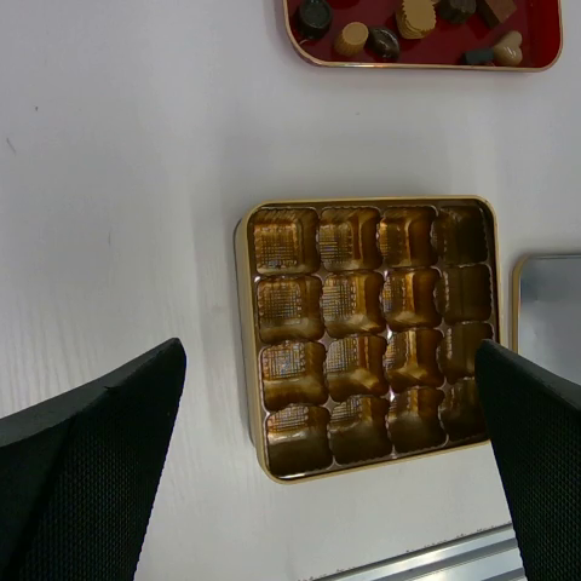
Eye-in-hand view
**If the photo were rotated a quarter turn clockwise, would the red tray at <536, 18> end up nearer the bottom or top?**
bottom

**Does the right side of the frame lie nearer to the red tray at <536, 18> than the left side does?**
yes

